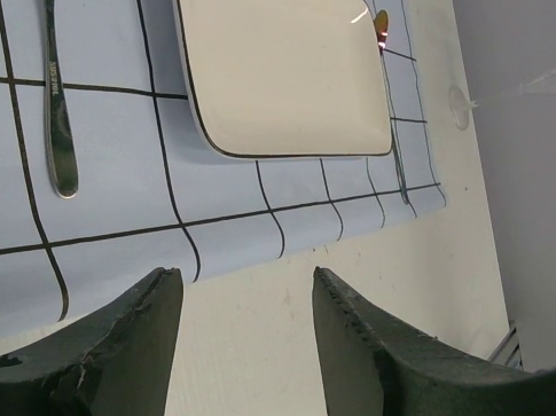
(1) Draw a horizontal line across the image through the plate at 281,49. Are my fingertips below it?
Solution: yes
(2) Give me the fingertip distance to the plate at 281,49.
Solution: about 256 millimeters
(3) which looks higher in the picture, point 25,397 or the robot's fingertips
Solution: the robot's fingertips
